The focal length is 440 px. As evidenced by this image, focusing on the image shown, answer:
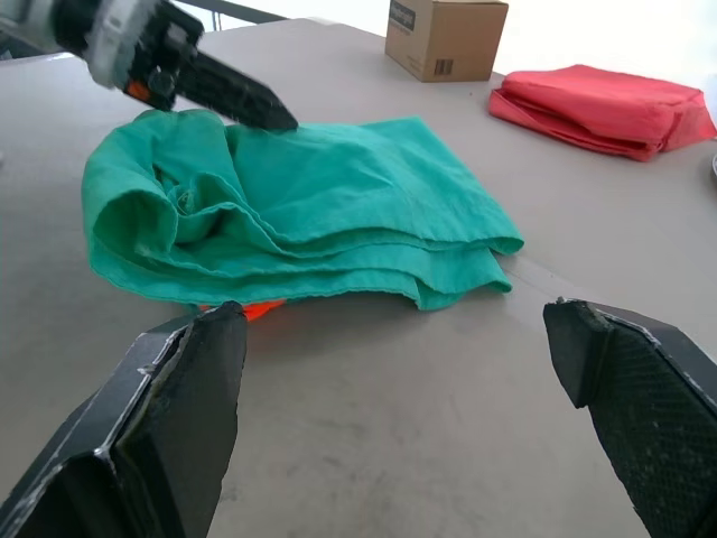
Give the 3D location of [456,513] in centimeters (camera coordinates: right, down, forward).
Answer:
(3.8, 9.6, 16.9)

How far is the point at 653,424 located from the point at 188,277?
183 mm

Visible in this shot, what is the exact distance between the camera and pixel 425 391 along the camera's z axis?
0.694 ft

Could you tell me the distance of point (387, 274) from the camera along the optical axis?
235 millimetres

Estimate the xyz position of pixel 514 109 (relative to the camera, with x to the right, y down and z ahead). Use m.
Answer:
(0.178, -0.181, 0.501)

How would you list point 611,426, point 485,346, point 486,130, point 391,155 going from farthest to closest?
point 486,130 → point 391,155 → point 485,346 → point 611,426

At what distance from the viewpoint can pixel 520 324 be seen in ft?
0.82

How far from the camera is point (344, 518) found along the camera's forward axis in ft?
0.55

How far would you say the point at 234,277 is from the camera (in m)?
0.21

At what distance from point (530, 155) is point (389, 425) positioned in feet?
1.12

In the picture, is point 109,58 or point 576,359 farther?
point 109,58

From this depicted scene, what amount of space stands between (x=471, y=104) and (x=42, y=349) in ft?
1.63

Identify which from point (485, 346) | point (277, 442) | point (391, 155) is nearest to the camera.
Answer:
point (277, 442)

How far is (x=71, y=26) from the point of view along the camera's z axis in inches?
9.99

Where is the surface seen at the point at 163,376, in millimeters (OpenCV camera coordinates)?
(-30, 17, 67)

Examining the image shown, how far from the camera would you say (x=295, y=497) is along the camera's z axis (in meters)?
0.17

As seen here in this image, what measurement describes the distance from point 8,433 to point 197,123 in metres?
0.19

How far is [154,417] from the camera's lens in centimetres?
6.0

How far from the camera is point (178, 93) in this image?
0.27 metres

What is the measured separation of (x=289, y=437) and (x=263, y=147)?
18.0 centimetres

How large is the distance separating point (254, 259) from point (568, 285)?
0.20 m

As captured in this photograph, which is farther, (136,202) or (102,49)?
(102,49)

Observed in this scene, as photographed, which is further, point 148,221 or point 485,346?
point 485,346
